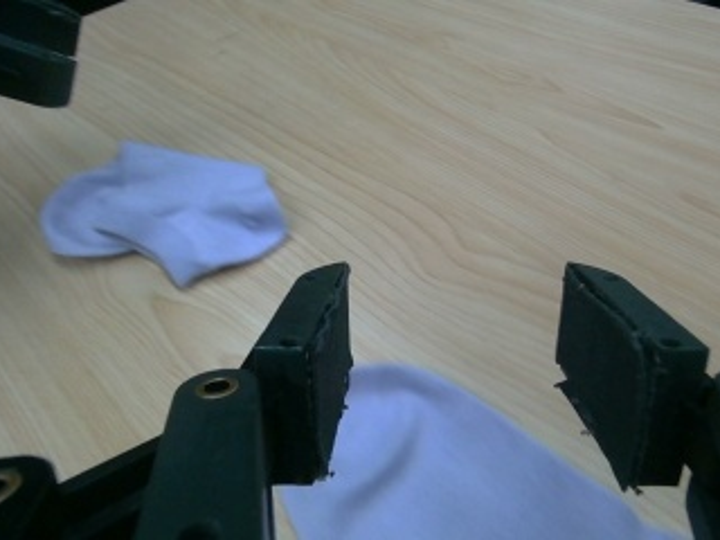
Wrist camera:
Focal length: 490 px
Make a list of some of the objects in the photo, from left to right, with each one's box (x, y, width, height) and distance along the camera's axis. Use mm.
1. light purple cloth: [40, 142, 246, 146], 266 mm
2. light purple cloth: [281, 364, 396, 176], 185 mm

